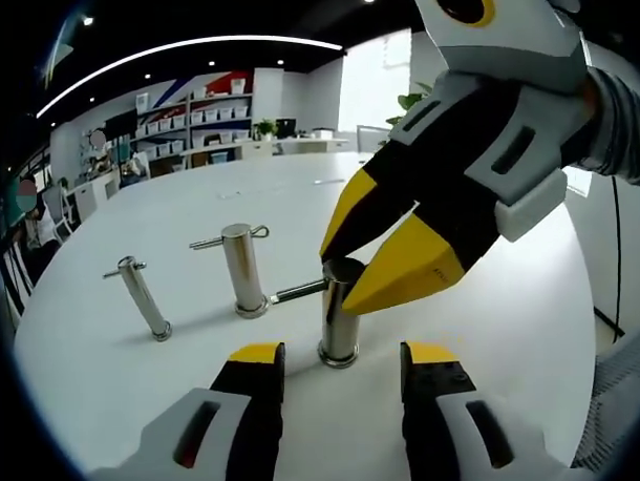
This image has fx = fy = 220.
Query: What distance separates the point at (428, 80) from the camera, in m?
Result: Estimated at 2.050 metres.
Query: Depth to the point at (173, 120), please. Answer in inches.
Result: Close to 139.7 inches.
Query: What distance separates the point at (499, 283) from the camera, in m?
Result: That's 0.180 metres.
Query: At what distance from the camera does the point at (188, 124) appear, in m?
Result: It's 3.700 metres away.
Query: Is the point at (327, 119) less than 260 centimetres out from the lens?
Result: No
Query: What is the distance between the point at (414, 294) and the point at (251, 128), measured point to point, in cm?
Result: About 533.0 centimetres apart.
